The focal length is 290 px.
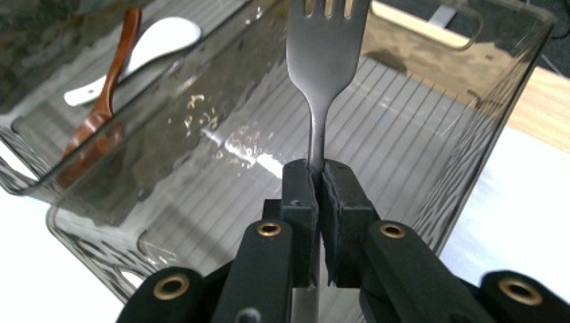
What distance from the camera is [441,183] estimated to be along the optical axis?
19.3cm

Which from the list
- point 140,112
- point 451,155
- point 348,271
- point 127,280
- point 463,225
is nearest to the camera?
point 348,271

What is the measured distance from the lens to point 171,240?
8.02 inches

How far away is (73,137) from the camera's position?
22.5 cm

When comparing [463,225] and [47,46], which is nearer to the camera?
[463,225]

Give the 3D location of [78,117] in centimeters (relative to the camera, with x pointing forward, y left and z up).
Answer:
(25.4, 18.0, 3.8)

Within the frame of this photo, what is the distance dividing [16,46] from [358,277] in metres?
0.32

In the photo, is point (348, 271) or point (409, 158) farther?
point (409, 158)

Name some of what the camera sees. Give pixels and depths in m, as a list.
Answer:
- fork [324,61]: 0.093 m

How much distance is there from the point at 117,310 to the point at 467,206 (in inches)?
9.56

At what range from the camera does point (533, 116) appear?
24.7 cm

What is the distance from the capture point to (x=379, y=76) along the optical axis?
252mm

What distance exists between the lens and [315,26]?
92mm

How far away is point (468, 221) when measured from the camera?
0.20m

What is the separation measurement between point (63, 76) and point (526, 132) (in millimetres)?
415

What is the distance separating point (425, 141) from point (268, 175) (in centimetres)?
12.3

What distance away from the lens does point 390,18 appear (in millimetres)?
235

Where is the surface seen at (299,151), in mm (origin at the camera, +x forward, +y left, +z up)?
(225, -11, 8)
